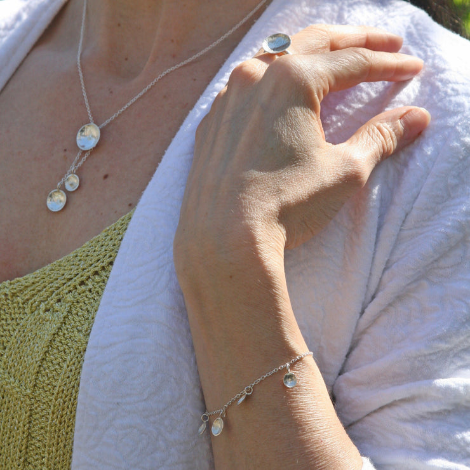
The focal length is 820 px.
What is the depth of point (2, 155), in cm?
49.4
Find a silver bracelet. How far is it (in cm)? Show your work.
Location: (246, 392)
Opposite edges: (197, 430), (312, 353)
Apparent span = sqrt((312 - 197)^2 + (430 - 353)^2) = 138 px
Actual span: about 6.0 cm
Depth = focal length * actual span / apparent span = 820 * 6.0 / 138 = 35.7 cm
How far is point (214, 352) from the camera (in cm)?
36.4
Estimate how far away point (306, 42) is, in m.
0.396
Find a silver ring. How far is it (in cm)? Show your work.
Location: (277, 44)
Opposite edges: (263, 46), (291, 42)
Apparent span = sqrt((291 - 263)^2 + (46 - 42)^2) = 28 px
Actual span: about 1.4 cm
Depth = focal length * actual span / apparent span = 820 * 1.4 / 28 = 41.0 cm
